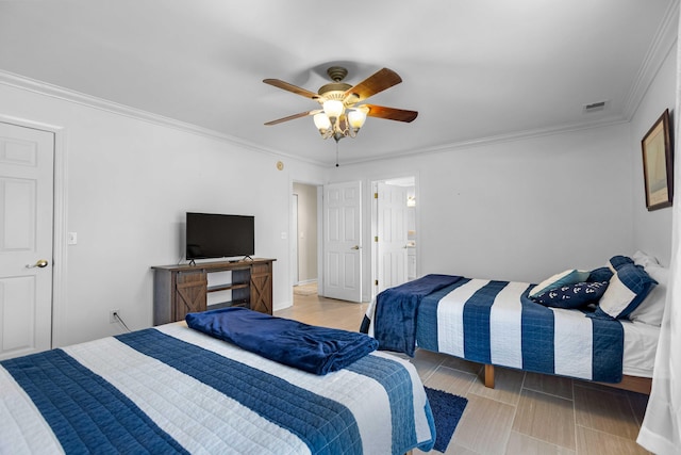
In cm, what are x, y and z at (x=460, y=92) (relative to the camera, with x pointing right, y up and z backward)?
(107, 121, -293)

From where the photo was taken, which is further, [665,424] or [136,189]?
[136,189]

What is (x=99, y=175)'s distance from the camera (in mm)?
3170

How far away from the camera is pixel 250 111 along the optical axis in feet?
11.1

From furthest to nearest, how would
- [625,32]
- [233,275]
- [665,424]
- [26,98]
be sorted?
[233,275] → [26,98] → [625,32] → [665,424]

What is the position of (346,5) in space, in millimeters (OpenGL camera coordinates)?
(32, 1224, -1815)

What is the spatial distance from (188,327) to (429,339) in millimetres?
1857

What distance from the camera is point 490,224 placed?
14.3 ft

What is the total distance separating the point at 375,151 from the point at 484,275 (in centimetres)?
234

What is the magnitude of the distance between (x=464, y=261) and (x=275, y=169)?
3.04 m

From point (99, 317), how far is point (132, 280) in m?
0.42

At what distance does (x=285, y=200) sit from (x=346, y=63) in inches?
116

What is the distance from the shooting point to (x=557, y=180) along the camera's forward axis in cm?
392

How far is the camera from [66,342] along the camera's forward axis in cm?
297

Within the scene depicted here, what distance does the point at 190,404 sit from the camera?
110 centimetres

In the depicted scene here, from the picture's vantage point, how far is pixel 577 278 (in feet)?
8.68

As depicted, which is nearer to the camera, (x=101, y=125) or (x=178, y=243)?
(x=101, y=125)

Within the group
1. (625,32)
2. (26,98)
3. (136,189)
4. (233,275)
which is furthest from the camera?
(233,275)

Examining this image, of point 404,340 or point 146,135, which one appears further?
point 146,135

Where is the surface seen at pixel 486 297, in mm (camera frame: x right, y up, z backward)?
(1277, -613, -2865)

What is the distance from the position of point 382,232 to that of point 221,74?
364cm

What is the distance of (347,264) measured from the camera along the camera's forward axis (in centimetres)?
557

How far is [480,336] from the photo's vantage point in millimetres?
2518
